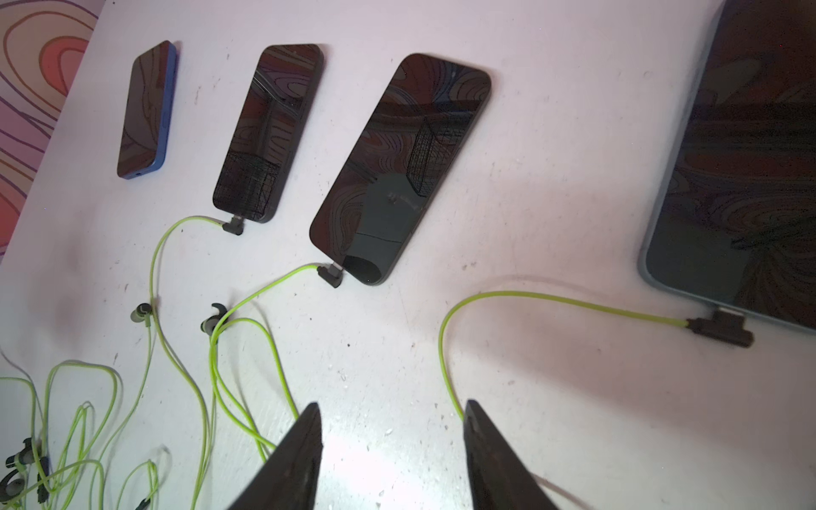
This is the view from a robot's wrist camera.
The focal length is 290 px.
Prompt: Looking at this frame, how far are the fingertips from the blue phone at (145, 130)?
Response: The fingertips are 39.9 centimetres from the blue phone at (145, 130).

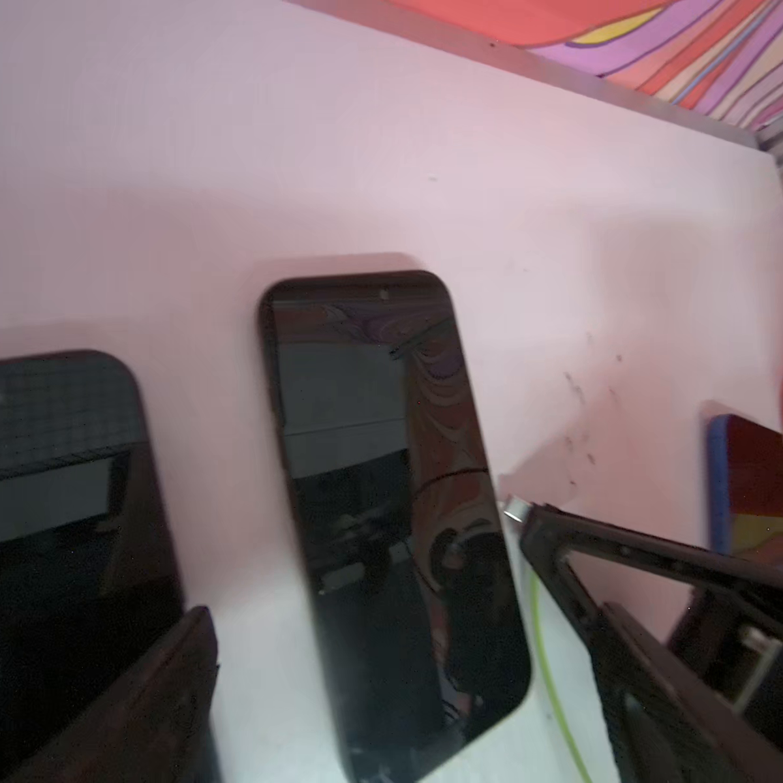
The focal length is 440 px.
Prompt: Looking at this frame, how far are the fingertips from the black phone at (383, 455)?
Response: The fingertips are 5.6 centimetres from the black phone at (383, 455).

